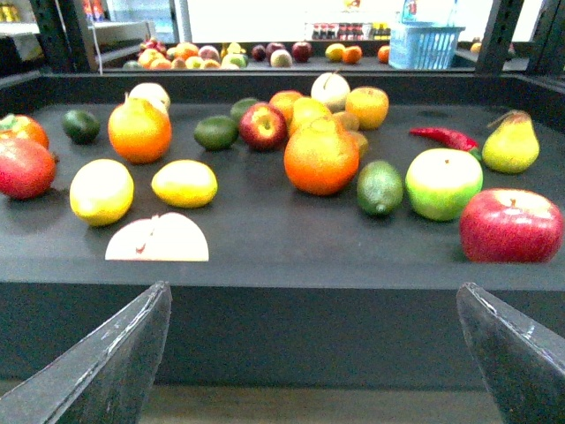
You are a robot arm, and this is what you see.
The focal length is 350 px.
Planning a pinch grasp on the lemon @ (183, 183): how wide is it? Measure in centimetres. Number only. 8.2
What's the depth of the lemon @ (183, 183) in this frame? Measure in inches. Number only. 16.8
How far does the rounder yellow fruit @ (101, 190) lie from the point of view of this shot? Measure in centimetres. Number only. 39.0
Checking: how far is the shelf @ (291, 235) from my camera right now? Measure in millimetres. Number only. 403
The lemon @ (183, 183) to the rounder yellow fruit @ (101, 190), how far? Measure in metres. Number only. 0.090
